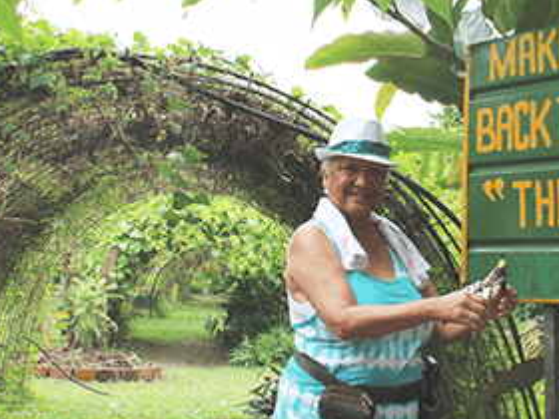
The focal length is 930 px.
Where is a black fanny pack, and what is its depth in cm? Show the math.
Location: (356, 402)
Opposite edges: (294, 358), (410, 402)
Size in pixels = sqrt((410 - 294)**2 + (402 - 358)**2) = 124 px
Physical size ~ 31.1 cm
Depth = focal length * physical size / size in pixels = 930 * 31.1 / 124 = 233.2 cm
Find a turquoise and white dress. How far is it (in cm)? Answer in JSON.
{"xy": [386, 360], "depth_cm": 244.9}
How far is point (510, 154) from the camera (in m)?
2.373
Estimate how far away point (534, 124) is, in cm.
233.3
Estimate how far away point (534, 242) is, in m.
2.309
